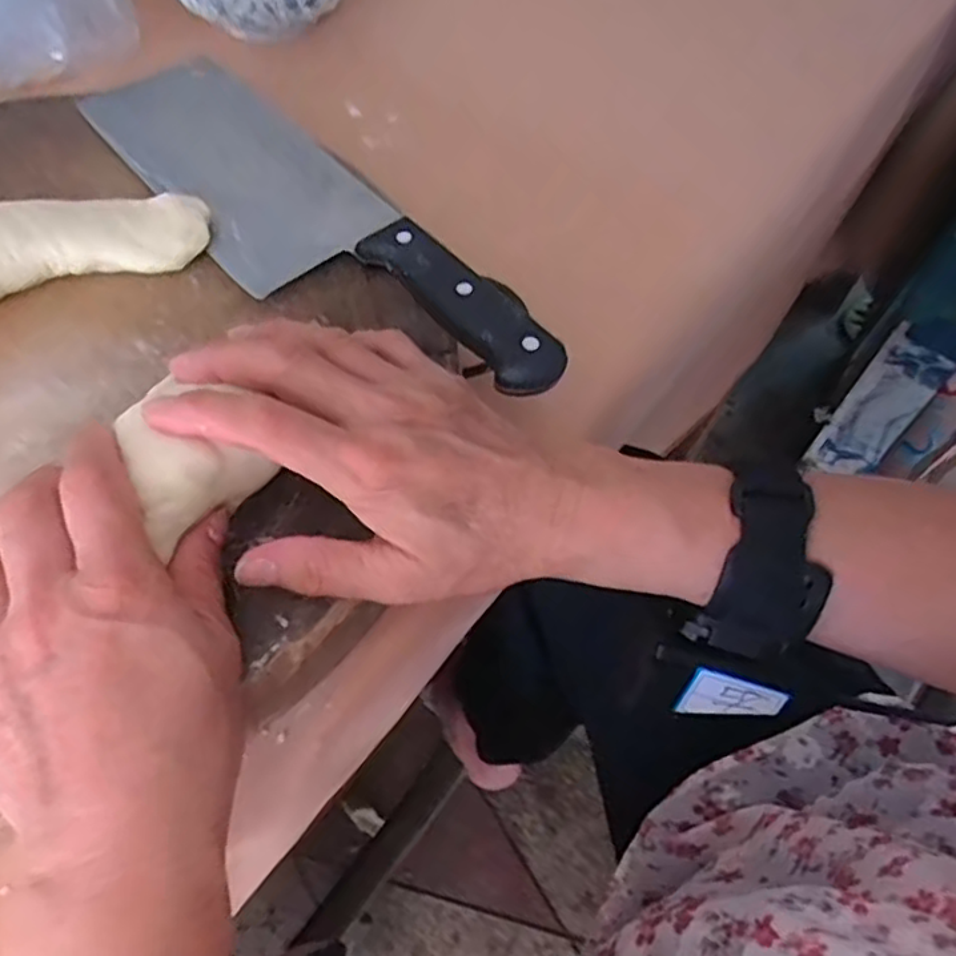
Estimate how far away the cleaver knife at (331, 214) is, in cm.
35.9
